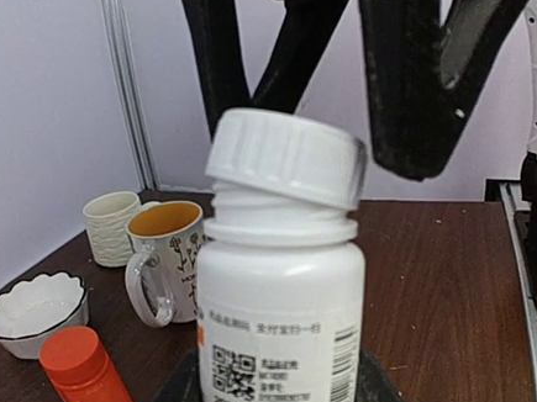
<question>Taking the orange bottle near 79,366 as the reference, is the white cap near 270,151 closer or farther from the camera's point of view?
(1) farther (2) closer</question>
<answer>(2) closer</answer>
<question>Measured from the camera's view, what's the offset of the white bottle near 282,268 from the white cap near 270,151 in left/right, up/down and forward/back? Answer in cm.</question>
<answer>0 cm to the right, then 2 cm down, then 0 cm back.</answer>
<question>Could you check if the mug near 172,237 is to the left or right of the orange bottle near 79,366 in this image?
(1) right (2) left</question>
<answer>(1) right</answer>
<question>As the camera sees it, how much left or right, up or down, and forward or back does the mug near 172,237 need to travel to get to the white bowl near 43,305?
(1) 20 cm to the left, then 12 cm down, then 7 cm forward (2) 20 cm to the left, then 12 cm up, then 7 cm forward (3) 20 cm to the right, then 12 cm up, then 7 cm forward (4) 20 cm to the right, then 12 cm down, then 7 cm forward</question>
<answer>(1) 20 cm to the left, then 12 cm down, then 7 cm forward</answer>
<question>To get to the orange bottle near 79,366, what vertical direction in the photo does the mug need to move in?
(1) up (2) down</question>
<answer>(2) down</answer>
